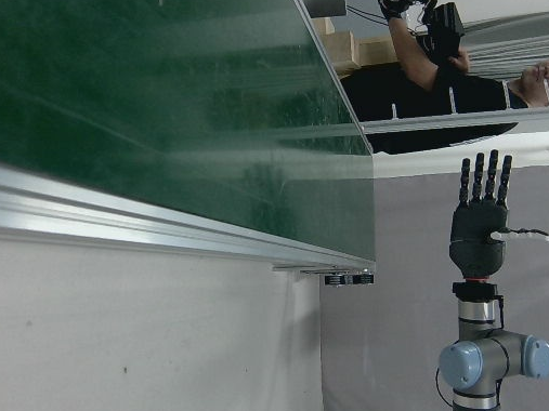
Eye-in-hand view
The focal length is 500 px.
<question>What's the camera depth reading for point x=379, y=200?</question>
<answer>4.8ft</answer>
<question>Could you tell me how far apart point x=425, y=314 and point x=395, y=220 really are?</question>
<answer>0.9ft</answer>
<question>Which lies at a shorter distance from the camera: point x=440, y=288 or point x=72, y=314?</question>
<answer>Point x=72, y=314</answer>
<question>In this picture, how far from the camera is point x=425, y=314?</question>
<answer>4.5ft</answer>
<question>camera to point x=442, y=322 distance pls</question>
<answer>4.4ft</answer>
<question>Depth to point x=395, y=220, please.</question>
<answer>4.7ft</answer>
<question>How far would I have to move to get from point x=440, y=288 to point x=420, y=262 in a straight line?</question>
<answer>0.3ft</answer>
